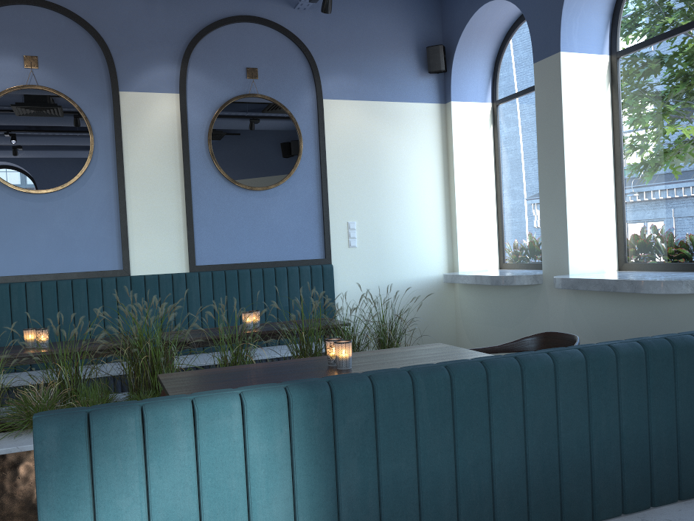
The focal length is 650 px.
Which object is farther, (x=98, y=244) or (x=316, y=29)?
(x=316, y=29)

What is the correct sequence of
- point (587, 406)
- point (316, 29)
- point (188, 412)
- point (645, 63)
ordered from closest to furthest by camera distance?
point (188, 412) < point (587, 406) < point (645, 63) < point (316, 29)

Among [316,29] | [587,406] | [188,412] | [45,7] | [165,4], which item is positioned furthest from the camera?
[316,29]

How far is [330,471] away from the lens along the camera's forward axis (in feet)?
5.15

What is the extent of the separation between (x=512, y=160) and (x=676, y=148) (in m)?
1.93

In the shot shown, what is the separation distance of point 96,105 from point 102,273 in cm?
137

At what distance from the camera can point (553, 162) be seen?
508cm

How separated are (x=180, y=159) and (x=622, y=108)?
361cm

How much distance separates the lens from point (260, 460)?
59.4 inches

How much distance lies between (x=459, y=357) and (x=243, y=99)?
367cm

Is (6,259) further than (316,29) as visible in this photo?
No

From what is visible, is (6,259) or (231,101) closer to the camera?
(6,259)

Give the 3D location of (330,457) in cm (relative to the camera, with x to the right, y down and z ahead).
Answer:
(-4, 48, 157)

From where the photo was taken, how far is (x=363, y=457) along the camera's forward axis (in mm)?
1601

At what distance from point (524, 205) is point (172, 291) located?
3343 mm

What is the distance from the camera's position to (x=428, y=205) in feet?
21.2

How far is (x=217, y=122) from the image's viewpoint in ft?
18.8

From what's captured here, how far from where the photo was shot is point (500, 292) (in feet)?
19.1

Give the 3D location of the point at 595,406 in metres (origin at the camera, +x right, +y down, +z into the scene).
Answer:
(0.71, 0.42, 1.86)

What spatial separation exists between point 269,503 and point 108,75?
476 centimetres

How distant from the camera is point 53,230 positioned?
5250 mm

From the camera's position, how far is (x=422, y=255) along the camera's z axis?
254 inches

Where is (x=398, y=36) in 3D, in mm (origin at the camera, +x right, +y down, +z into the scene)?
(500, -2168, 6364)
